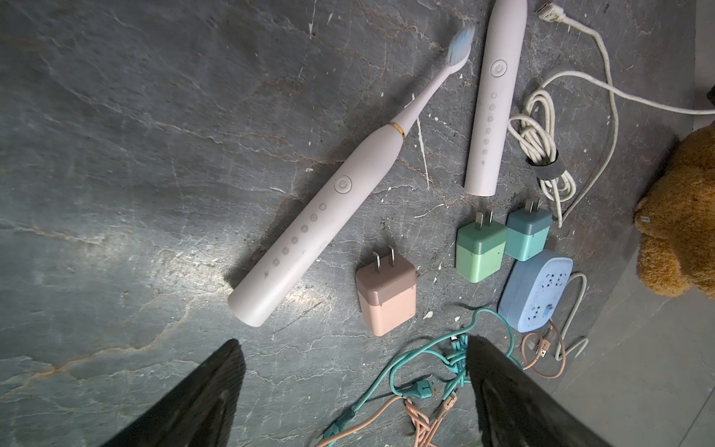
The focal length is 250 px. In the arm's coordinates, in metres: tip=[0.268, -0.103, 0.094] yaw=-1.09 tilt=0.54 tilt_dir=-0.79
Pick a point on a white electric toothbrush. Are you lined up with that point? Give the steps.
White electric toothbrush: pixel (257, 295)
Going straight down, the gripper lands at: (304, 276)
Gap right in the image ≈ -0.027 m
Gap up in the image ≈ -0.004 m
Image right, in the arm's axes = (cos(yaw), sin(yaw)) = (cos(-1.09), sin(-1.09)) = (0.462, -0.887)
Image up, in the arm's axes = (-sin(yaw), cos(yaw)) = (0.887, 0.462)
Move = gap right × image right + gap up × image up = -0.027 × (0.462, -0.887) + (-0.004) × (0.887, 0.462) = (-0.016, 0.022) m
New position = tip + move = (0.268, -0.103) + (-0.016, 0.022) = (0.252, -0.081) m
Distance to move = √((-0.016)² + 0.022²) = 0.027 m
Lined up (within 0.02 m)? 0.027 ≥ 0.02, so no
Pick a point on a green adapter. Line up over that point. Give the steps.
Green adapter: pixel (480, 236)
Going straight down, the gripper lands at: (304, 276)
Gap right in the image ≈ 0.158 m
Gap up in the image ≈ -0.009 m (measured in the arm's xy plane; from this camera angle, the point appears above the landing spot)
Image right, in the arm's axes = (cos(yaw), sin(yaw)) = (cos(-1.09), sin(-1.09)) = (0.462, -0.887)
Image up, in the arm's axes = (-sin(yaw), cos(yaw)) = (0.887, 0.462)
Move = gap right × image right + gap up × image up = 0.158 × (0.462, -0.887) + (-0.009) × (0.887, 0.462) = (0.065, -0.144) m
New position = tip + move = (0.268, -0.103) + (0.065, -0.144) = (0.333, -0.247) m
Distance to move = √(0.065² + (-0.144)²) = 0.158 m
Lined up to begin with (within 0.02 m)? 0.158 ≥ 0.02, so no
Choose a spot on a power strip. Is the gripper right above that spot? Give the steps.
Power strip: pixel (537, 281)
Going straight down, the gripper lands at: (304, 276)
Gap right in the image ≈ 0.267 m
Gap up in the image ≈ -0.081 m
Image right, in the arm's axes = (cos(yaw), sin(yaw)) = (cos(-1.09), sin(-1.09)) = (0.462, -0.887)
Image up, in the arm's axes = (-sin(yaw), cos(yaw)) = (0.887, 0.462)
Move = gap right × image right + gap up × image up = 0.267 × (0.462, -0.887) + (-0.081) × (0.887, 0.462) = (0.052, -0.274) m
New position = tip + move = (0.268, -0.103) + (0.052, -0.274) = (0.320, -0.377) m
Distance to move = √(0.052² + (-0.274)²) = 0.279 m
Lined up (within 0.02 m)? 0.279 ≥ 0.02, so no
